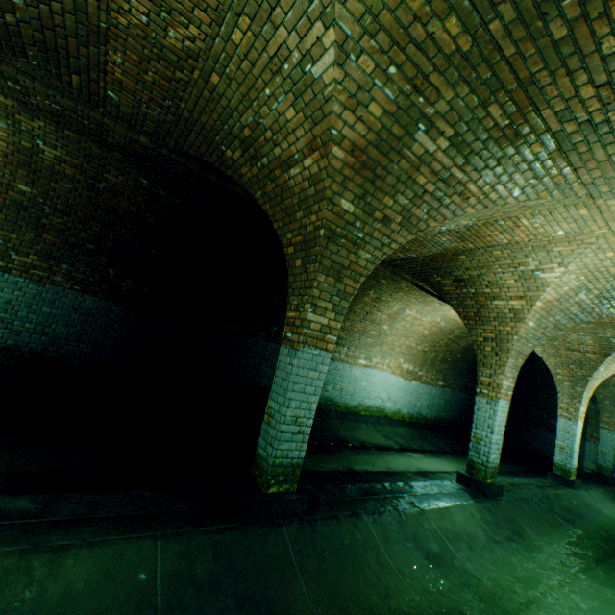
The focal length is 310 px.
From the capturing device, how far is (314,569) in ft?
9.81

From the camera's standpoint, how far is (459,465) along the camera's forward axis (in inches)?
398

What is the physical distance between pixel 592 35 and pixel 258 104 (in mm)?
2704

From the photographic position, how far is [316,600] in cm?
272

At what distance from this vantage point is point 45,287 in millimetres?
6098

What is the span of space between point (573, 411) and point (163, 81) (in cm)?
1234

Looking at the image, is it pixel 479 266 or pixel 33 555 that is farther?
pixel 479 266

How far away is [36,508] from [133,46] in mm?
4420

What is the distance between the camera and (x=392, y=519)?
4.08 m

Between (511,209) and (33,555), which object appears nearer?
(33,555)

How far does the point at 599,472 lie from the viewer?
1144 centimetres

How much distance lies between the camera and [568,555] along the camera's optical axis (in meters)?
5.06

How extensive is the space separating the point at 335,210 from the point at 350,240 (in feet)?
1.36

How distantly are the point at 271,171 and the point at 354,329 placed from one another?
7395 millimetres

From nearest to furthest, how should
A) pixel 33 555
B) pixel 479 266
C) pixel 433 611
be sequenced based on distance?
1. pixel 33 555
2. pixel 433 611
3. pixel 479 266

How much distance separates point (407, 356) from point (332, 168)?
34.3 ft

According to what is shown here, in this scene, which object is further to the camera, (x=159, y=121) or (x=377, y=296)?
(x=377, y=296)

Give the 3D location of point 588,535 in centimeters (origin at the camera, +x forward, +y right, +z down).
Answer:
(620, 566, 460)

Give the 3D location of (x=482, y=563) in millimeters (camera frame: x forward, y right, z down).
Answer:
(4078, 2326, 3396)

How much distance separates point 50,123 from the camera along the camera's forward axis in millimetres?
4883

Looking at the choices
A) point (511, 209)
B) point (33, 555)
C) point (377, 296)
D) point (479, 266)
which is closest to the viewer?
point (33, 555)

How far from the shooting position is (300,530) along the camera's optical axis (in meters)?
3.27

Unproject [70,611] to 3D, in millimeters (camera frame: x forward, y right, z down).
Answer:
(1978, -1523, 1956)
